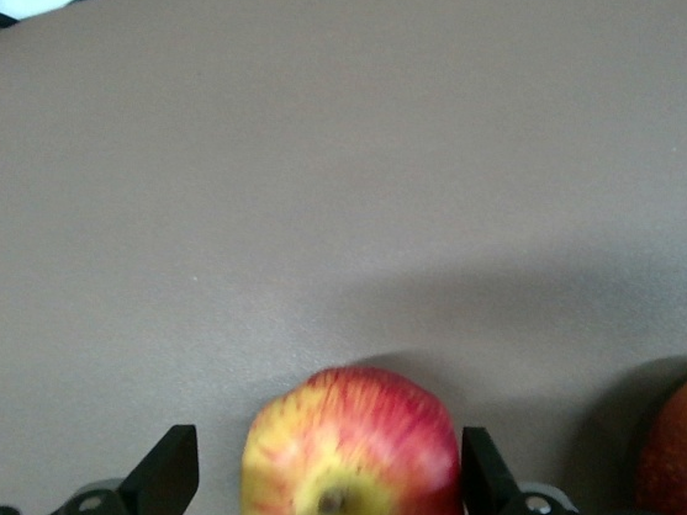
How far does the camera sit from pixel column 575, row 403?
I'd say 17.3 cm.
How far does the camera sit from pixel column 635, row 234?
I'd say 18.0 cm.
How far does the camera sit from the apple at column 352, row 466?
I'd say 12.2 cm.
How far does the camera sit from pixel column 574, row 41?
I'd say 19.7 cm.
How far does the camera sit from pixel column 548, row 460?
I'd say 17.2 cm.
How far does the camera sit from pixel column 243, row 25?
I'd say 22.4 cm.
